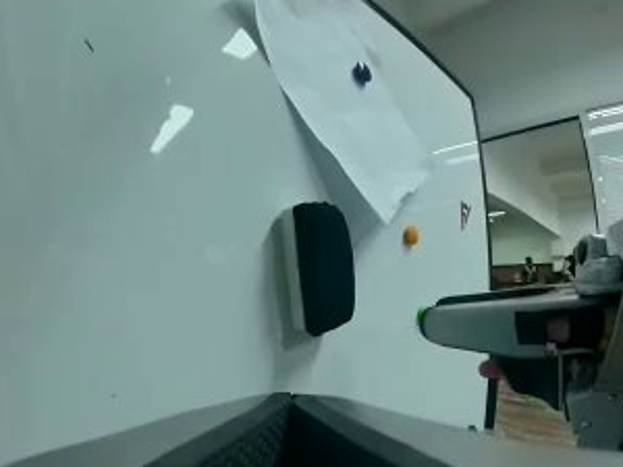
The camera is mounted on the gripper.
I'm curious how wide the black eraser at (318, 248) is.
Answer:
Looks like 61 mm.
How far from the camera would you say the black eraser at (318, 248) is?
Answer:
Roughly 266 mm from the viewpoint.
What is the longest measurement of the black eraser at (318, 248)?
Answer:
About 111 mm, I think.
